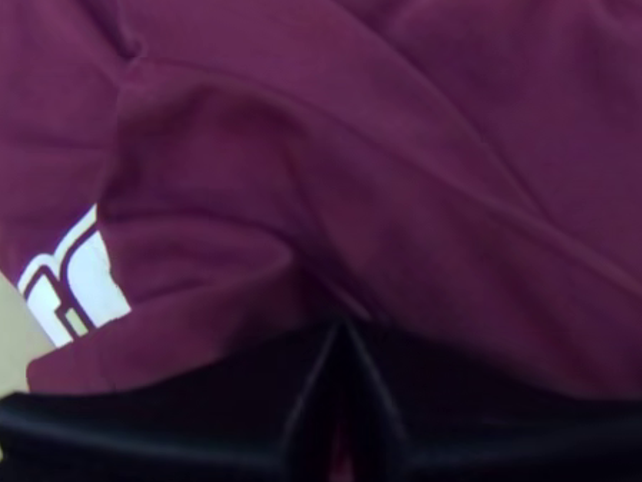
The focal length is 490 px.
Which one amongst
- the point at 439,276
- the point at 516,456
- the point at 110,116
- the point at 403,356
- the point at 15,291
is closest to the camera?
the point at 516,456

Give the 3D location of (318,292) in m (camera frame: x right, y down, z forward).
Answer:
(-0.001, 0.011, 0.105)

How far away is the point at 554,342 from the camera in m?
0.09

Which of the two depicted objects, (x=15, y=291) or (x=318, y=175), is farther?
(x=15, y=291)

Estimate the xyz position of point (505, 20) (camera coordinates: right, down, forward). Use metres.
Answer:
(0.043, -0.051, 0.100)

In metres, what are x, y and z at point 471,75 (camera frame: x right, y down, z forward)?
(0.035, -0.038, 0.105)

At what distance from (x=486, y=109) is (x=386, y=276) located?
45mm

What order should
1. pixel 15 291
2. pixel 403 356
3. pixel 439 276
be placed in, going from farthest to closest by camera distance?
pixel 15 291 > pixel 439 276 > pixel 403 356

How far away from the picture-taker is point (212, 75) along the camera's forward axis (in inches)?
4.06

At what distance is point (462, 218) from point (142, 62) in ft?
0.27

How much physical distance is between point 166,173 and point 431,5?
74 millimetres

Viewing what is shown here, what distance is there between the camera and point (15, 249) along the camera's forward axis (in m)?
0.12

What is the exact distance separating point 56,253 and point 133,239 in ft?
0.10

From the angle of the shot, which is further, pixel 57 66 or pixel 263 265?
pixel 57 66

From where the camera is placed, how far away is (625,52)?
0.302 ft

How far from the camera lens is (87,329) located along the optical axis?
117mm

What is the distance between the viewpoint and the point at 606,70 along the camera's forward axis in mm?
95

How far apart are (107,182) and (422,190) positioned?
75mm

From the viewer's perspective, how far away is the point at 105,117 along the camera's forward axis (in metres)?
0.12

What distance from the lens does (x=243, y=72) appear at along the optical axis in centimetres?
10.2

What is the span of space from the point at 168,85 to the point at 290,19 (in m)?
0.03

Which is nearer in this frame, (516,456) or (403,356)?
(516,456)

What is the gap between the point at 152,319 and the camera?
10.4 centimetres
